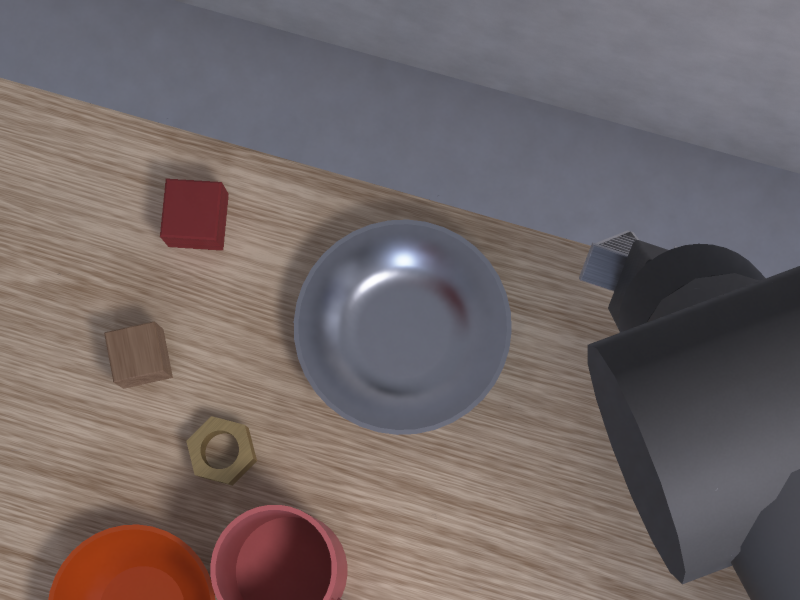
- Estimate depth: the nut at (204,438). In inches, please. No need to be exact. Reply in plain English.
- Roughly 40 in.
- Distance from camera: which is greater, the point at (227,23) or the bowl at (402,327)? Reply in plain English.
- The point at (227,23), by depth.
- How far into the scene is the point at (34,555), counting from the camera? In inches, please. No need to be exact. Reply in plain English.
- Close to 40 in.
